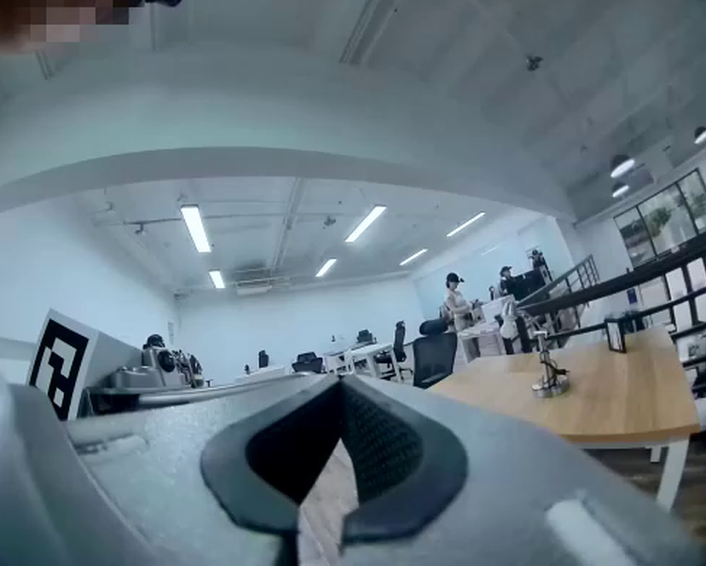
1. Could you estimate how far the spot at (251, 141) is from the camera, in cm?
87.1 cm
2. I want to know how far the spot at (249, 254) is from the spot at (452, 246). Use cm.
545.8 cm
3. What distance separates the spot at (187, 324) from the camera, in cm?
472.5 cm
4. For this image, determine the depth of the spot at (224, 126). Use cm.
82.9 cm
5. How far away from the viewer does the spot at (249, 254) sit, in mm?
4636 mm
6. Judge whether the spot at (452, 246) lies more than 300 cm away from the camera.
yes
